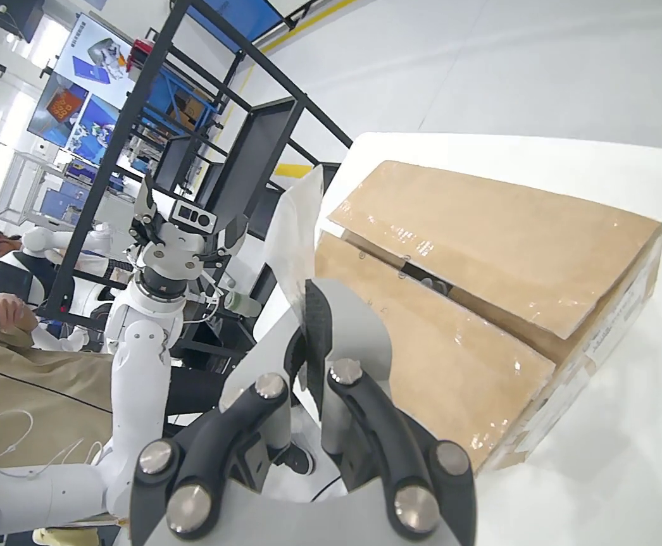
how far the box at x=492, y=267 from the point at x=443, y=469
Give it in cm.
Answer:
~22.5 centimeters
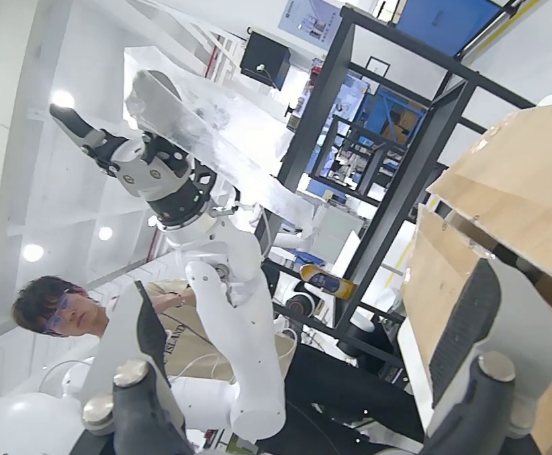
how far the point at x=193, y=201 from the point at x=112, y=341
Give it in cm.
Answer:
~30.1 centimeters
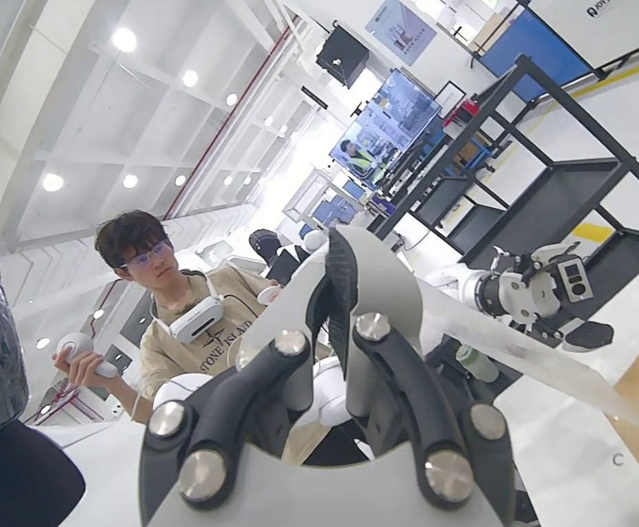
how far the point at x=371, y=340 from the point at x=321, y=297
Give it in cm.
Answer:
~3.0 centimeters
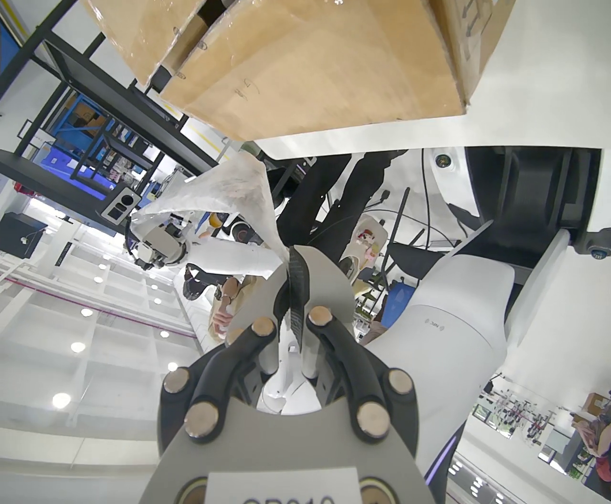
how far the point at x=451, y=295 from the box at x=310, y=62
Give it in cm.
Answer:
~53.4 centimeters
